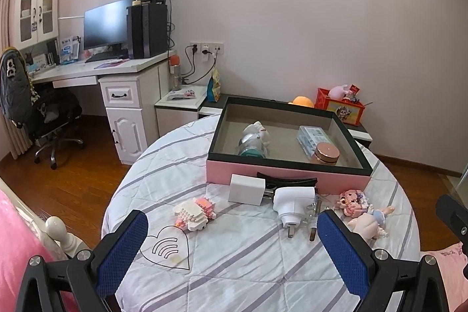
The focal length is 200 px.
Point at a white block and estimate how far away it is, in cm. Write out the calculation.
Pixel: (245, 189)
Edge pixels: (230, 187), (263, 192)
Apparent span = √((263 - 230)² + (192 - 187)²) = 33 px
Actual span ≈ 4.8 cm
Depth = focal length · actual span / apparent span = 200 · 4.8 / 33 = 29.1 cm
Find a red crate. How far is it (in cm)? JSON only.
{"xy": [350, 113], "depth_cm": 123.1}
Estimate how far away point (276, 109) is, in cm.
48.6
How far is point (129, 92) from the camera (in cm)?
103.1
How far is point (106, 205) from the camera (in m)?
1.075
